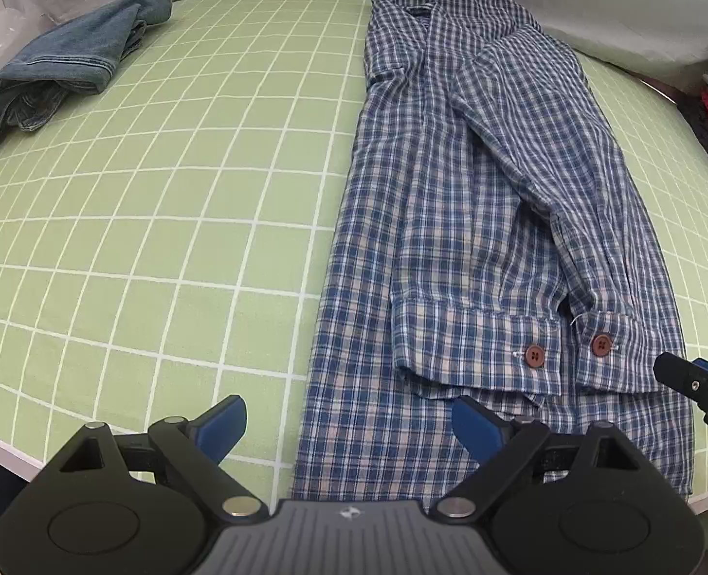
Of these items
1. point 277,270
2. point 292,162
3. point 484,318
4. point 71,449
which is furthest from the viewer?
point 292,162

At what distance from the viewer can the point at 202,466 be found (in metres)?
0.069

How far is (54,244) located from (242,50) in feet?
0.911

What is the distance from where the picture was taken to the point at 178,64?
31.3cm

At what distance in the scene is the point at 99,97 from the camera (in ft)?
0.953

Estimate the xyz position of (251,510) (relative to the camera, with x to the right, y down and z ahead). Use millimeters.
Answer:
(-19, 40, 55)

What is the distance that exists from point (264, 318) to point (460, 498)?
0.154m

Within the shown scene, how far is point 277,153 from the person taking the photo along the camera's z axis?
0.250 m

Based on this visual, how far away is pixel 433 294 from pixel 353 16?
411 mm

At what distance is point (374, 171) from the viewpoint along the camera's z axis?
0.218 metres

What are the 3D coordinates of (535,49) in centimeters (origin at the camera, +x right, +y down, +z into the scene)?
(19.8, -26.5, 29.7)

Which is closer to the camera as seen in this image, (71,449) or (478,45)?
(71,449)

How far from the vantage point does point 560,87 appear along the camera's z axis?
10.31 inches

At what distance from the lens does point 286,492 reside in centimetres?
15.6

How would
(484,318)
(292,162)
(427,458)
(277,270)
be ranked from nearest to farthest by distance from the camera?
1. (427,458)
2. (484,318)
3. (277,270)
4. (292,162)

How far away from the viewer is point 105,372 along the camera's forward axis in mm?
172

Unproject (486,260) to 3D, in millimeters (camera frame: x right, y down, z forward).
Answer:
(75, -16, 196)

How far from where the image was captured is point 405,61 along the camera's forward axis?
10.72 inches

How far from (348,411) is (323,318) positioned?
47mm

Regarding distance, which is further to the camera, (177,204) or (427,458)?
(177,204)

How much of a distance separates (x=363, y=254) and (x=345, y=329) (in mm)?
44

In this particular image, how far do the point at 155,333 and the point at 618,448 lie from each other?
0.219 m

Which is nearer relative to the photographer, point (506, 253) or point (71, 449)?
point (71, 449)
